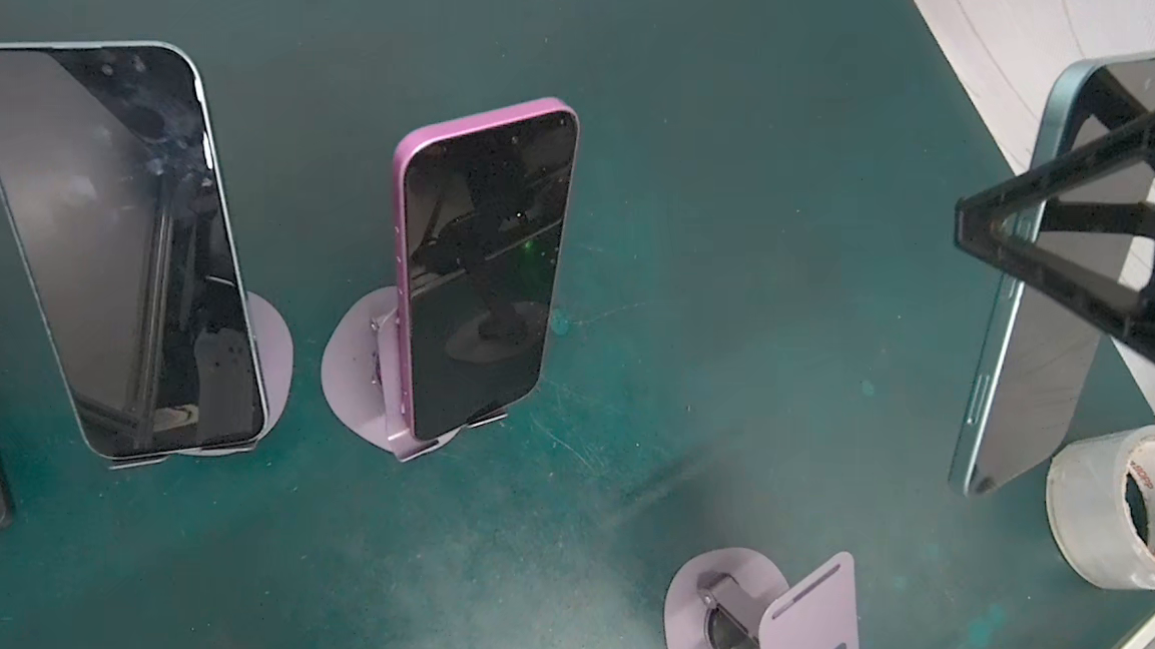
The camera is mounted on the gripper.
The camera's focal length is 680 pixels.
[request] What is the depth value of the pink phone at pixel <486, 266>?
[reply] 10.3 inches
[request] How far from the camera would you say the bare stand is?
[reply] 12.1 inches
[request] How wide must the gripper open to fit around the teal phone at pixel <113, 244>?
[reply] 2.8 inches
